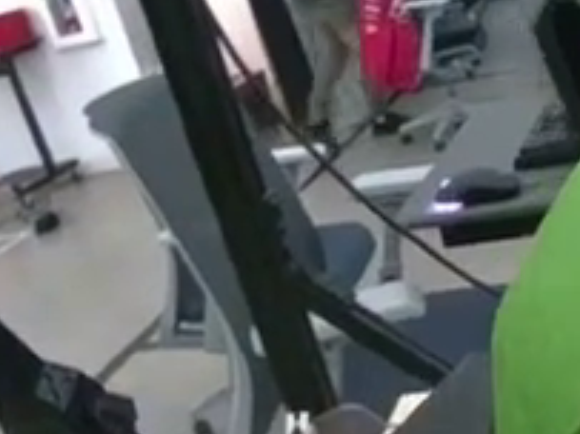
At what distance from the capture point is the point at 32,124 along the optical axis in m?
6.241

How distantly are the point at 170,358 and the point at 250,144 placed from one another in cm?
289.0

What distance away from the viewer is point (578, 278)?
2.65 inches

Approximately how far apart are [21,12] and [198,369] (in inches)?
135.67

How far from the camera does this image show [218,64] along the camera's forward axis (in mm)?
715

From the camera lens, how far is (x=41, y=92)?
20.464ft

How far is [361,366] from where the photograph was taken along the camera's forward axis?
109.4 centimetres

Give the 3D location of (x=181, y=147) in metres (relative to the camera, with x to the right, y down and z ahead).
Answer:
(-0.154, -0.105, 1.483)

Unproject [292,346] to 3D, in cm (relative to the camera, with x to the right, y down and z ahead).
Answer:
(0.5, 10.6, 77.3)

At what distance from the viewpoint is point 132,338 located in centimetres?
374.3

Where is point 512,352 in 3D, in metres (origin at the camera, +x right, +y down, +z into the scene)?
(0.019, 0.011, 0.076)

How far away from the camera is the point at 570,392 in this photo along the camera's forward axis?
2.52 inches

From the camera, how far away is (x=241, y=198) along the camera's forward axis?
0.734m

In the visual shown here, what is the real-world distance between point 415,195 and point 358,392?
440mm

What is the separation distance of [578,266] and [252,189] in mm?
665

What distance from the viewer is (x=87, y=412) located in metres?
0.891
